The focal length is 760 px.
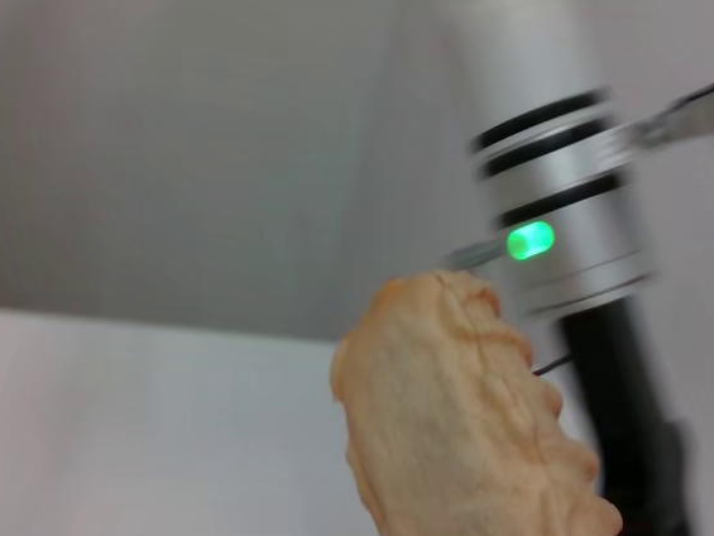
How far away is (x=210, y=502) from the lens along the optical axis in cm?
56.1

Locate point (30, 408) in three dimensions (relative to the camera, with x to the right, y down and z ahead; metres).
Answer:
(-0.254, 0.110, 0.610)

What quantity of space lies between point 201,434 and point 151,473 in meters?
0.065

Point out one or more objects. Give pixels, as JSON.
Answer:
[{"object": "bread", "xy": [470, 448]}]

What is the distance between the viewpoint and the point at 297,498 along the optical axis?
586mm

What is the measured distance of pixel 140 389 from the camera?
2.185 feet

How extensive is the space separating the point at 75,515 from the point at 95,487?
0.030 m

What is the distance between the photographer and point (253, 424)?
25.97 inches

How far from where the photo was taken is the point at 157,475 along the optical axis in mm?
573

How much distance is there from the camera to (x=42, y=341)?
698 mm

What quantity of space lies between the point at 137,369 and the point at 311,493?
207 millimetres

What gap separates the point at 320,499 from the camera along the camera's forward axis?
590 millimetres

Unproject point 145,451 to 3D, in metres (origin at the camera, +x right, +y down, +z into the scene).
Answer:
(-0.162, 0.141, 0.594)

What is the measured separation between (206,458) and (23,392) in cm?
15.9

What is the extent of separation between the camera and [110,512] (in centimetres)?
52.9
